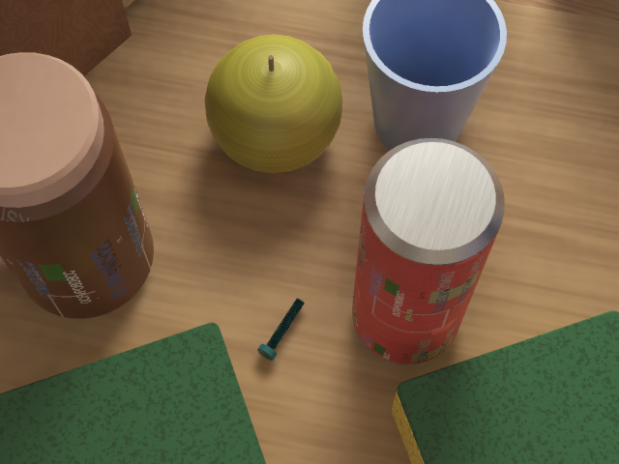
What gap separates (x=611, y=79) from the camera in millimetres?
560

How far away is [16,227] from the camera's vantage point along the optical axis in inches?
15.76

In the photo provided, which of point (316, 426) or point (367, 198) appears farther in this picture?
point (316, 426)

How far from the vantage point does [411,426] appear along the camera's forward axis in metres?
0.44

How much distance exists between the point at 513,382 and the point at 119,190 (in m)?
0.19

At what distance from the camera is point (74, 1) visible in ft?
1.68

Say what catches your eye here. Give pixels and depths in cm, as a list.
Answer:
- cup (429, 59): 53.5 cm

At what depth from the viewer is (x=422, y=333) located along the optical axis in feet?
1.47

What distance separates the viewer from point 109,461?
0.44 m

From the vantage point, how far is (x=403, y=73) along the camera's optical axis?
54.3 centimetres

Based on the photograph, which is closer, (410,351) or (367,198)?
(367,198)

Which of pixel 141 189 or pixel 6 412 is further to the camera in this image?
pixel 141 189

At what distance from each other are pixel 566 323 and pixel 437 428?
10.2cm

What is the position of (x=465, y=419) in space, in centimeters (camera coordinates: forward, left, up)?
(44.3, -6.8, -8.1)

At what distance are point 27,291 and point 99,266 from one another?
0.06 m

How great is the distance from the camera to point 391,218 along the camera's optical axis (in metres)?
0.38

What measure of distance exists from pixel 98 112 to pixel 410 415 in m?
0.18

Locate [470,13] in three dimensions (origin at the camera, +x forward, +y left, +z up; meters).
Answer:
(0.494, -0.078, 0.106)
